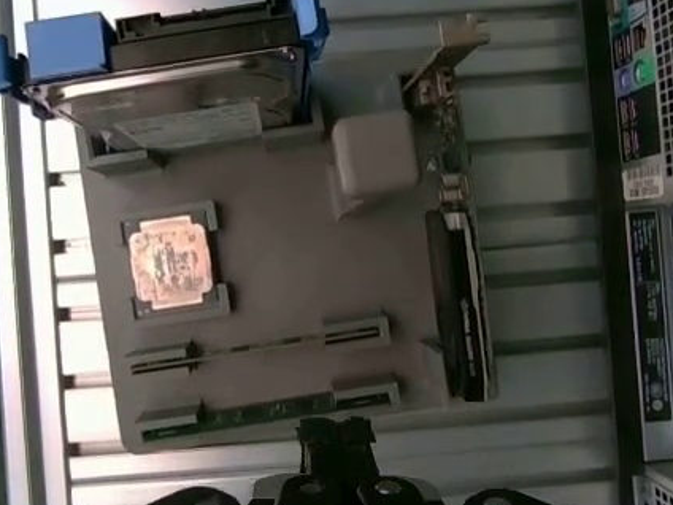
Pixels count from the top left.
The spot at pixel (653, 38) lies at roughly 322 millimetres from the camera.
Of the hard drive at pixel (175, 62) and the white label at pixel (181, 126), the one nearer the lens is the hard drive.
The spot at pixel (476, 329) sits deeper in the scene than the spot at pixel (294, 45), by 80 millimetres.
In camera coordinates, the spot at pixel (313, 393) has a depth of 361 millimetres.
